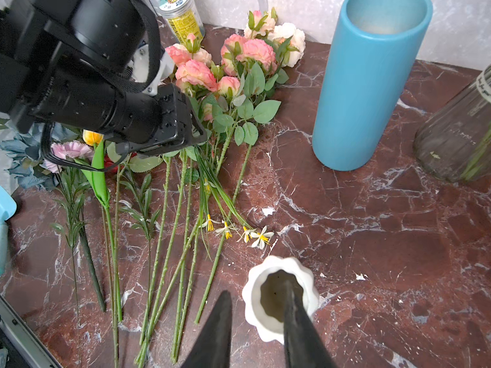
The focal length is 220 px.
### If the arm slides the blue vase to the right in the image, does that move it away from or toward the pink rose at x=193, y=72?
away from

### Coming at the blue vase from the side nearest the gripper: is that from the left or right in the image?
left

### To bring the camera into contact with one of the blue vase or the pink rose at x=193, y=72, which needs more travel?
the pink rose

